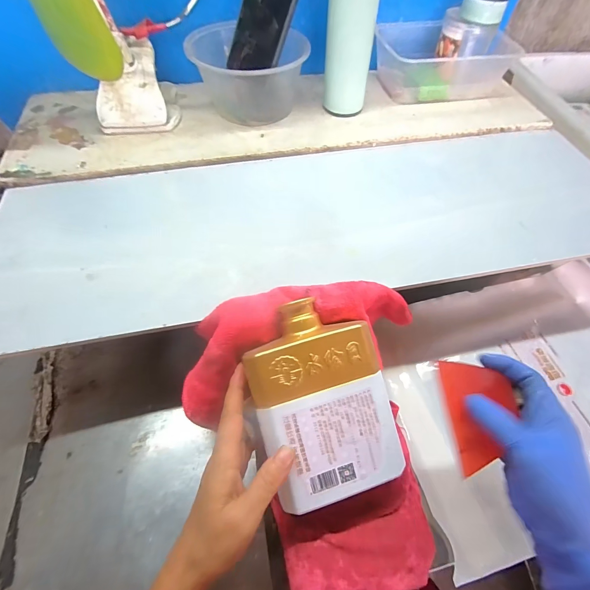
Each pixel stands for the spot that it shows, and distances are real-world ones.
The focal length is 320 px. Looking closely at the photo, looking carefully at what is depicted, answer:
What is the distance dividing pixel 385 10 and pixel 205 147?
0.392m

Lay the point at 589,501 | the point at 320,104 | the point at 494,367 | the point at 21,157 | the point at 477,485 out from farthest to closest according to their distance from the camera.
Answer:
the point at 320,104, the point at 21,157, the point at 477,485, the point at 494,367, the point at 589,501

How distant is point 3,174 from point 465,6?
670 mm

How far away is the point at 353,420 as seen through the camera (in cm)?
25.4

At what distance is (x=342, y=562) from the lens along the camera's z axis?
0.825 feet

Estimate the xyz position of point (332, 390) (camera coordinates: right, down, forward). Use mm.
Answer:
(31, 78, 254)

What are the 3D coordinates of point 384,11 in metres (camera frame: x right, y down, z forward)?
(0.149, -0.464, 0.541)

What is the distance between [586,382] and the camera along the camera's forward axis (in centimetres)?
38.6

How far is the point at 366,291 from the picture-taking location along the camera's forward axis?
0.305 metres

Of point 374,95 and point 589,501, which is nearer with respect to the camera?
point 589,501

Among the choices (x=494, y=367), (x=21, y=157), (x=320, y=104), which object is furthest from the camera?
(x=320, y=104)

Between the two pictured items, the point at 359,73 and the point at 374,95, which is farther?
the point at 374,95

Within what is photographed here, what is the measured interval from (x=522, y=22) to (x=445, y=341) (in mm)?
615

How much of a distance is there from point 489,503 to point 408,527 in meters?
0.107

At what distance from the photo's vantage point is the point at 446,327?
44.5 centimetres

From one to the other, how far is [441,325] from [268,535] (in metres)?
0.337

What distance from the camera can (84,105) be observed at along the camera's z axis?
0.504 m

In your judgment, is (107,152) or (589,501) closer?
(589,501)

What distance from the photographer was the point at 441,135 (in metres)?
0.478

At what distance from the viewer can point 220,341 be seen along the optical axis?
0.280 m

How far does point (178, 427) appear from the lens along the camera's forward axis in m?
0.368

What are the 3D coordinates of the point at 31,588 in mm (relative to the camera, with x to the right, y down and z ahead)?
(-240, 270, 292)

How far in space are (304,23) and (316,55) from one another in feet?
0.124
